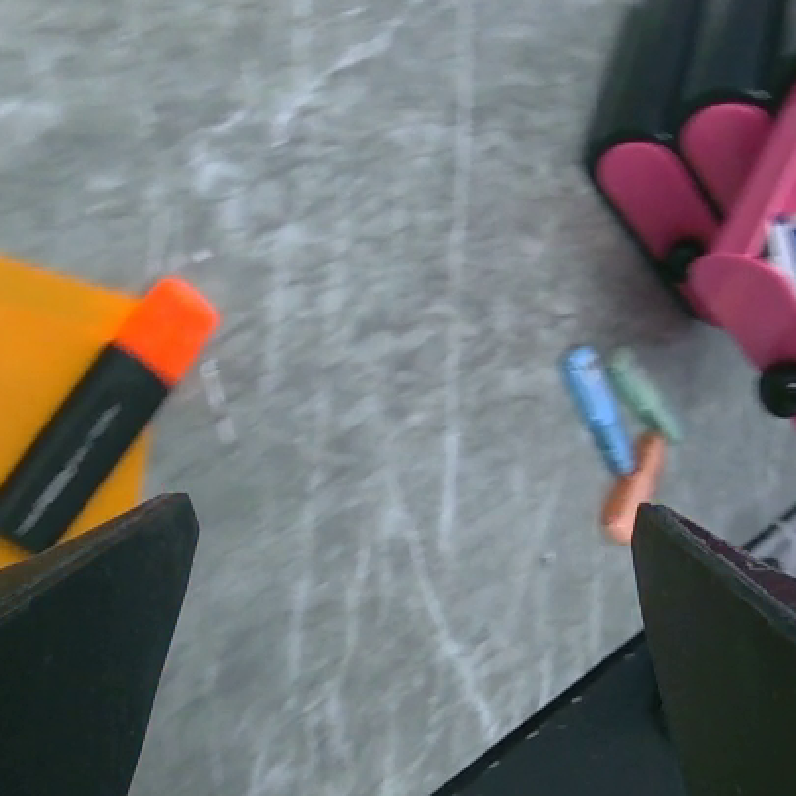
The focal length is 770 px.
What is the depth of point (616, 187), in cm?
49.6
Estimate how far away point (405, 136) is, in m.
0.39
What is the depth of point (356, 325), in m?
0.35
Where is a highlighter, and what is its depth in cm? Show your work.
Location: (132, 376)
Endpoints: (8, 541), (196, 291)
Size in the image = √((196 − 8)² + (541 − 291)²) = 313 px
Actual size ≈ 10.6 cm
Depth = focal length × actual size ÷ size in the image = 770 × 10.6 ÷ 313 = 26.1 cm
